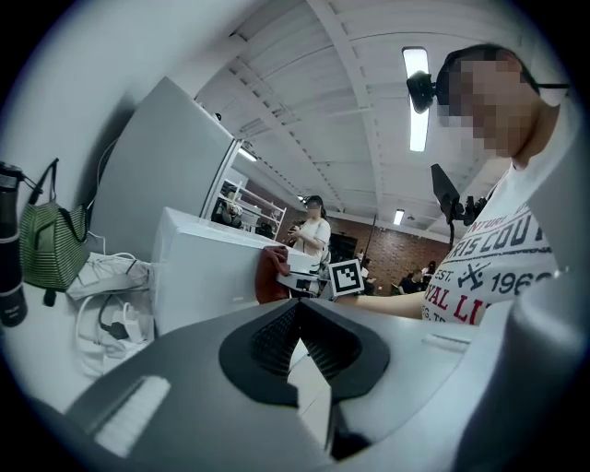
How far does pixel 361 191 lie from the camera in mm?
3719

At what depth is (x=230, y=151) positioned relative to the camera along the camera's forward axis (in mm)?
699

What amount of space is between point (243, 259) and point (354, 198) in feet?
15.42

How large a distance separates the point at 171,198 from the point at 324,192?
183.53 inches

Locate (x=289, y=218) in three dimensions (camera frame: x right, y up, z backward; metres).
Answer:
(-0.281, 0.646, -6.011)

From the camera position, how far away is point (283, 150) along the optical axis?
10.076ft

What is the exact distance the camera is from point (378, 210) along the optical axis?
13.649 ft

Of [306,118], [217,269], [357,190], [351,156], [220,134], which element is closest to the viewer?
[217,269]

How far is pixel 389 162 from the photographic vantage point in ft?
7.20

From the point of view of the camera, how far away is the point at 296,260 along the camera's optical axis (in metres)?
0.44

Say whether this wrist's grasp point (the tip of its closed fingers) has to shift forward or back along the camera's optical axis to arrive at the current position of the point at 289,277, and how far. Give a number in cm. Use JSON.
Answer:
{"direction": "forward", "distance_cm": 18.9}

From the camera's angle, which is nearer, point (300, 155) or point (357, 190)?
point (300, 155)

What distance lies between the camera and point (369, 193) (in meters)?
3.63

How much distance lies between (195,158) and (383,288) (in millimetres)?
5649

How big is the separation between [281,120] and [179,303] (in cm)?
284.2

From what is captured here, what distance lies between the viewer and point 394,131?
59.70 inches

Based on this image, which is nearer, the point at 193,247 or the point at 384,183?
the point at 193,247

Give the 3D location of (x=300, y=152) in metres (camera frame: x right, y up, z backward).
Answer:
(0.098, 1.712, -2.729)

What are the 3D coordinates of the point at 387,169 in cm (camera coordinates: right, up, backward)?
(187.5, 130.0, -239.5)

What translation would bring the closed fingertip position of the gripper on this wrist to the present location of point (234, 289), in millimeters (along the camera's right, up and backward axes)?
(-144, -75, -175)

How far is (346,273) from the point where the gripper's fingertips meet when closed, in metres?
0.18

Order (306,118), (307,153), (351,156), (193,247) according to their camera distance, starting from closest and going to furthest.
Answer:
(193,247) → (306,118) → (351,156) → (307,153)

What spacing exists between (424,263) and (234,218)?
18.834 ft

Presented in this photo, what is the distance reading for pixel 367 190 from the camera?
11.649ft

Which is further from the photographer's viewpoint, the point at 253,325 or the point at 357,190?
the point at 357,190

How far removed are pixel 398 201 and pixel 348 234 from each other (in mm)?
2147

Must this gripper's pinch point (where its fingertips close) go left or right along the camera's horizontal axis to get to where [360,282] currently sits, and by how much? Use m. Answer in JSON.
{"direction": "right", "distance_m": 0.122}
